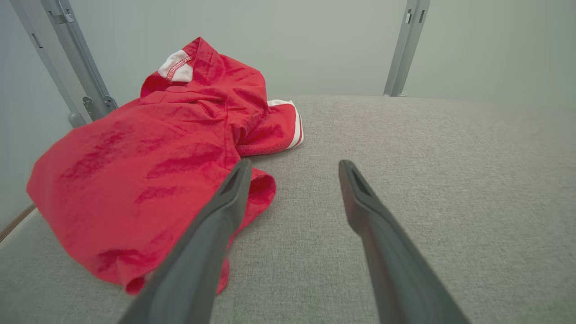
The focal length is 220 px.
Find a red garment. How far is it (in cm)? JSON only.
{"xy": [127, 178], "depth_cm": 17.0}
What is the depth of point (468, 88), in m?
0.703
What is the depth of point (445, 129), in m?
0.305
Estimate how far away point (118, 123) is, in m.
0.179
